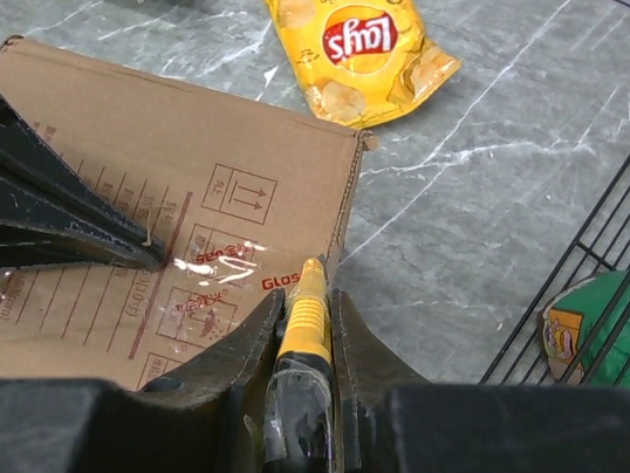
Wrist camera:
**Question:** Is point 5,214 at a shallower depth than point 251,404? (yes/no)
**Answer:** No

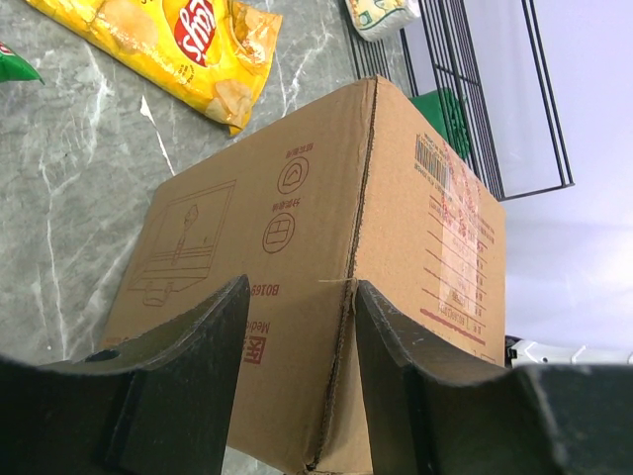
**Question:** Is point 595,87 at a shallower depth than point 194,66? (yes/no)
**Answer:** No

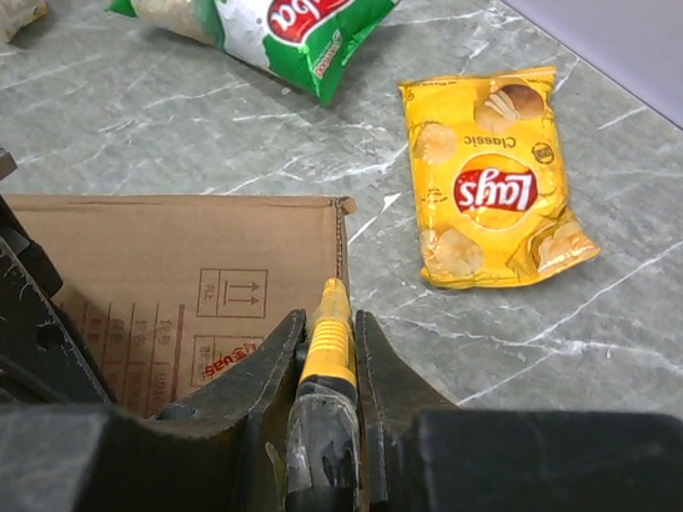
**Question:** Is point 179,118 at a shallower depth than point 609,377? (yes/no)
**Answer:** No

